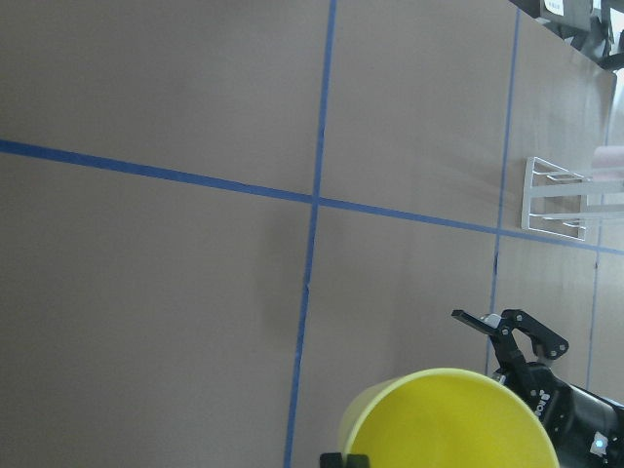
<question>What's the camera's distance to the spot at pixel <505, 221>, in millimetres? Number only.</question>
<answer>788</answer>
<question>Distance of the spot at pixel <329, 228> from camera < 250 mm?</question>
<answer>No.</answer>
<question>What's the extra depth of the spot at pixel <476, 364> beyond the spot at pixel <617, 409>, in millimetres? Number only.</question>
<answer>323</answer>
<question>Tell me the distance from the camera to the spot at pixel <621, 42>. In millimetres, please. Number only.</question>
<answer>1222</answer>
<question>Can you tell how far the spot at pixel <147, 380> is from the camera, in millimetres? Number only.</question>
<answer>434</answer>
